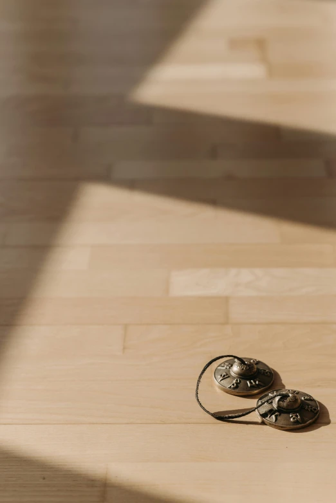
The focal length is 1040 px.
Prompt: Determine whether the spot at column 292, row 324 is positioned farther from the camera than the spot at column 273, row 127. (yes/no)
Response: No.

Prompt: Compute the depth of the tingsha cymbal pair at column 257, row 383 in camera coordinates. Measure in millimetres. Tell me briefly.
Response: Roughly 1101 mm.

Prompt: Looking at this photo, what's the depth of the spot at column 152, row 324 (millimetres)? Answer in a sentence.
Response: It's roughly 1186 mm from the lens.

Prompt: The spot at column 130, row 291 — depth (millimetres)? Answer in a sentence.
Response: That's 1235 mm.

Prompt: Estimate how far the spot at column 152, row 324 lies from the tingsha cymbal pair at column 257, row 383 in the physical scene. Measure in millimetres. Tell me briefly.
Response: ~152 mm

